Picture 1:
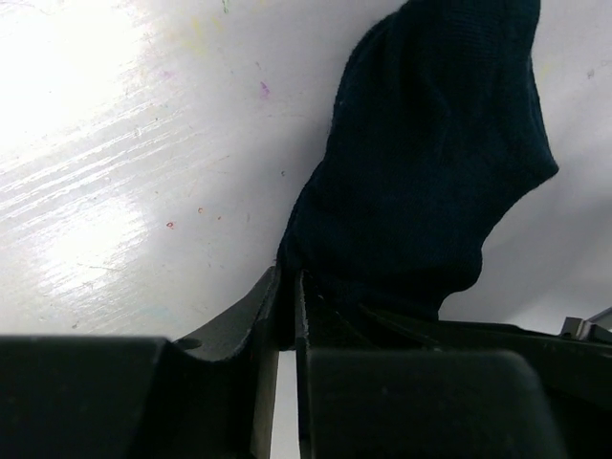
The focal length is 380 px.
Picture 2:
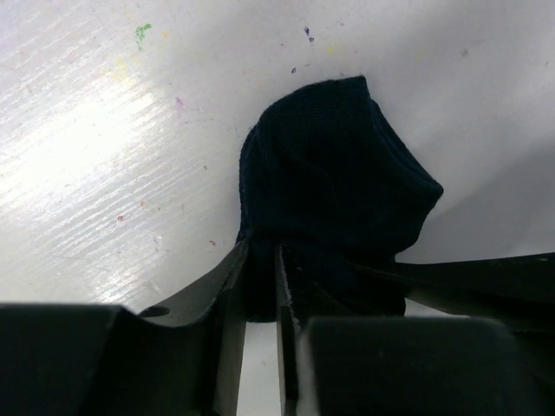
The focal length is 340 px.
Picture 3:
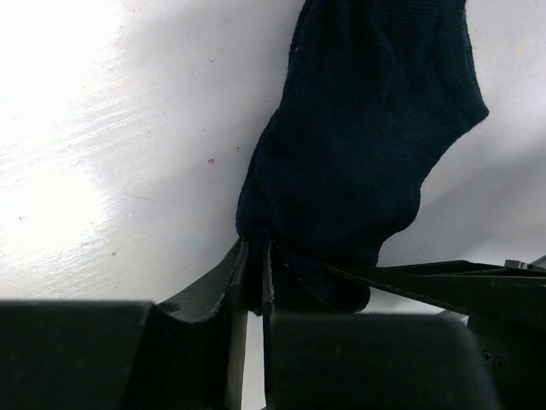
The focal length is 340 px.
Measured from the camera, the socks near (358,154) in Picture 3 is 144 millimetres away.
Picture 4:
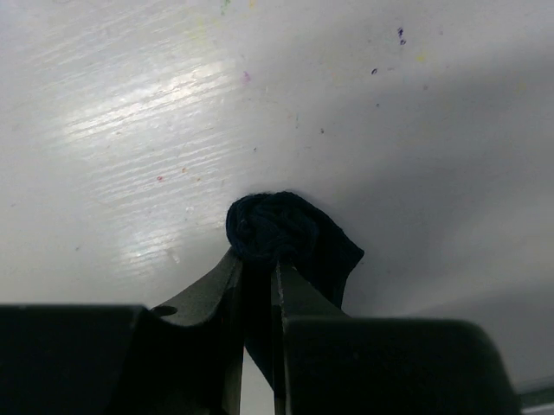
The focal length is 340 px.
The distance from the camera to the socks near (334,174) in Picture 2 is 153 millimetres.
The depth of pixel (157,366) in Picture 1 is 32 millimetres.
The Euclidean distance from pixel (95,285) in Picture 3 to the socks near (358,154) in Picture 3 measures 126 millimetres.
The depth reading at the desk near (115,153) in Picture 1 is 123 millimetres.
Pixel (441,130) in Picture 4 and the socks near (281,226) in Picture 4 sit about 78 millimetres from each other.
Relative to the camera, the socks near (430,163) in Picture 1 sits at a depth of 141 millimetres.
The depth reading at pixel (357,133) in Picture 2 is 146 millimetres.
